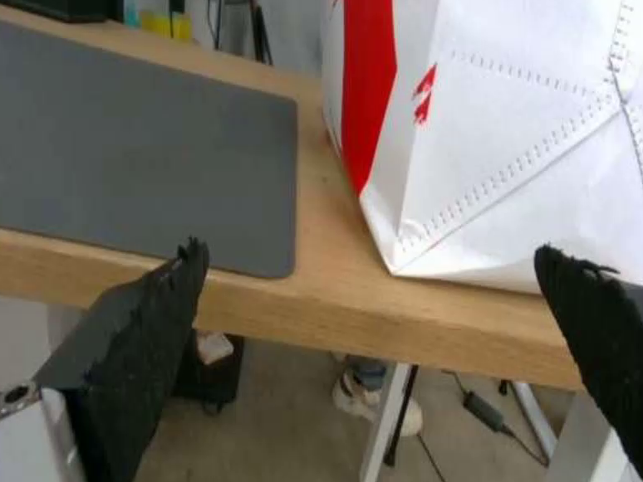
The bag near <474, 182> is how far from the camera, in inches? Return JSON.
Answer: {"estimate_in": 8.2}
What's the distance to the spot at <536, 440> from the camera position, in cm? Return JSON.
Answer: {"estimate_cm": 142.1}
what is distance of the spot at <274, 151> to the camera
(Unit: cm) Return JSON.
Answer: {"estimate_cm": 34.7}
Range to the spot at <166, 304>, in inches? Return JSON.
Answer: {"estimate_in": 4.1}
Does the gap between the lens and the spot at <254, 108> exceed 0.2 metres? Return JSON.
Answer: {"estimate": true}
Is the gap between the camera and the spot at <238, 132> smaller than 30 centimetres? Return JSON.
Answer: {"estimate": false}
